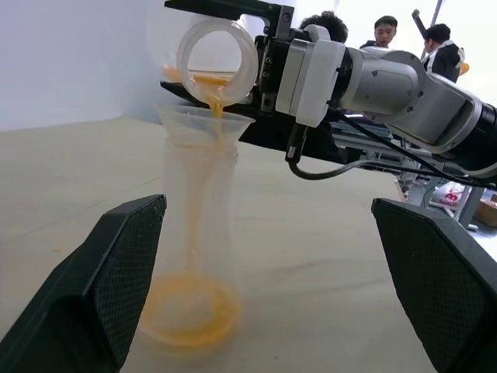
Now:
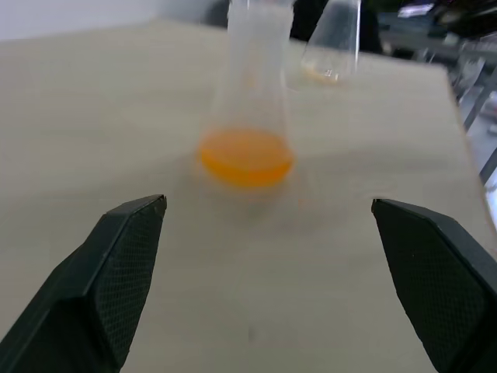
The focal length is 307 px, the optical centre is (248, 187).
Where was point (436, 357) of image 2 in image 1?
on the gripper
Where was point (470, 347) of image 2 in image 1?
on the gripper
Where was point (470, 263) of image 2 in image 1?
on the gripper
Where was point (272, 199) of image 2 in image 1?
[218, 350]
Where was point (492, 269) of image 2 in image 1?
on the gripper
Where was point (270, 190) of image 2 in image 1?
[217, 339]
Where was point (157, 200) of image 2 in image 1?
on the gripper
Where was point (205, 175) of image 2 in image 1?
[147, 319]
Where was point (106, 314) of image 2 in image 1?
on the gripper
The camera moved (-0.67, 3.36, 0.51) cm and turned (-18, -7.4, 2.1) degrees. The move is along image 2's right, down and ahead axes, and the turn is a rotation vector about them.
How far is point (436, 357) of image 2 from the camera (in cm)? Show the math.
Match in image 1: it moves with the camera, so can't triangulate
Depth by eye ≈ 6.7 cm
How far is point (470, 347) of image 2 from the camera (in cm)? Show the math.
Match in image 1: it moves with the camera, so can't triangulate
Depth by eye ≈ 6.0 cm
